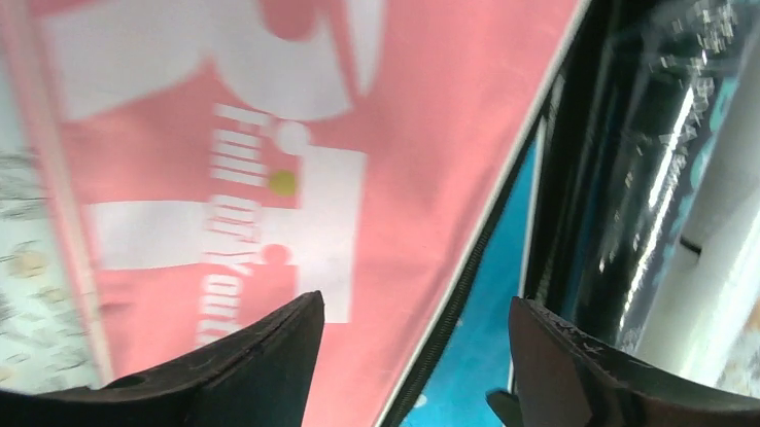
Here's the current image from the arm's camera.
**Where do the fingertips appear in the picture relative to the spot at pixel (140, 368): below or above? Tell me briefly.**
The fingertips appear above the spot at pixel (140, 368) in the picture.

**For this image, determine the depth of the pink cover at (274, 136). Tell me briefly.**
Close to 168 millimeters.

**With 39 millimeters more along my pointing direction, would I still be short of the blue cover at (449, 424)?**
nope

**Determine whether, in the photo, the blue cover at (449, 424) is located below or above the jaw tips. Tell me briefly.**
In the photo, the blue cover at (449, 424) is below the jaw tips.

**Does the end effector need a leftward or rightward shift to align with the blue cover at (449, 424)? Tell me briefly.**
Right, no doubt.

